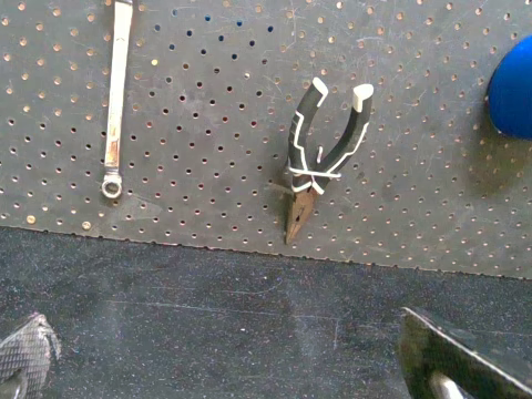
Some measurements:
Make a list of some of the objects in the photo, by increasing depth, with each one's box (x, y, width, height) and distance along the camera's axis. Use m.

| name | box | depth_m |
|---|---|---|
| black handled pliers | [286, 78, 88, 166] | 0.312 |
| silver wrench | [102, 0, 31, 198] | 0.341 |

